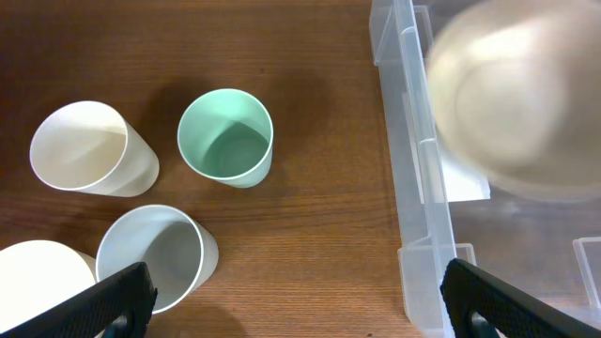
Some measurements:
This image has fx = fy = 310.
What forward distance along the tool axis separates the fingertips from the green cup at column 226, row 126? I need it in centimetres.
Roughly 22.2 cm.
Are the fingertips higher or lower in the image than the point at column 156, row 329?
Higher.
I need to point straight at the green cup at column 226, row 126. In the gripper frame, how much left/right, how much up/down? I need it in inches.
2.9 in to the left / 0.9 in down.
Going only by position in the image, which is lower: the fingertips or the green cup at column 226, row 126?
The fingertips.
